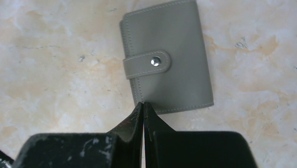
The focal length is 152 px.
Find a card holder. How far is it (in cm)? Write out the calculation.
Location: (168, 59)
Edges: (124, 66), (205, 51)
Size in pixels = √((205 - 124)² + (66 - 51)²) = 82 px
Real size ≈ 8.4 cm
Depth = focal length × real size / size in pixels = 152 × 8.4 / 82 = 15.6 cm
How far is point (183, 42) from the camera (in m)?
0.152
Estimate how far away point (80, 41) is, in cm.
17.4
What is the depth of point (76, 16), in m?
0.172
